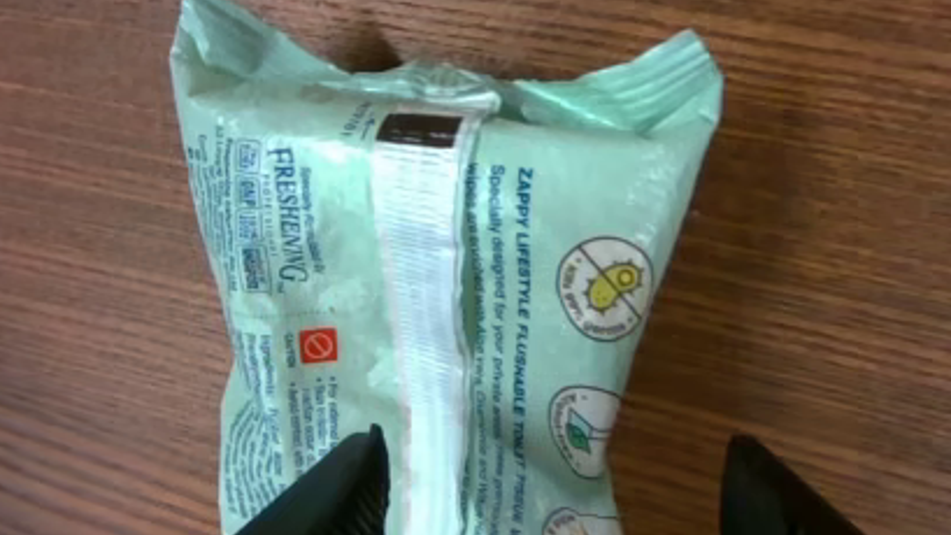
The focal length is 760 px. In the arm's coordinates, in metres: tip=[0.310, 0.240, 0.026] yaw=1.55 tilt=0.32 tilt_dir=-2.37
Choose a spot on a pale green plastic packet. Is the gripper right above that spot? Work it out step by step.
Pale green plastic packet: pixel (335, 161)
Spot straight below the gripper: (603, 350)
Offset right in the picture ≈ -0.029 m
Offset up in the picture ≈ 0.037 m
Picture right, in the arm's axes = (cos(yaw), sin(yaw)) = (cos(1.55), sin(1.55)) = (0.021, 1.000)
Picture up, in the arm's axes = (-sin(yaw), cos(yaw)) = (-1.000, 0.021)
Move = offset right * picture right + offset up * picture up = -0.029 * (0.021, 1.000) + 0.037 * (-1.000, 0.021) = (-0.038, -0.028) m
Target = tip + move = (0.310, 0.240) + (-0.038, -0.028) = (0.272, 0.212) m
Length of the move = sqrt((-0.038)^2 + (-0.028)^2) = 0.047 m
Lined up (within 0.02 m)? 0.047 >= 0.02, so no
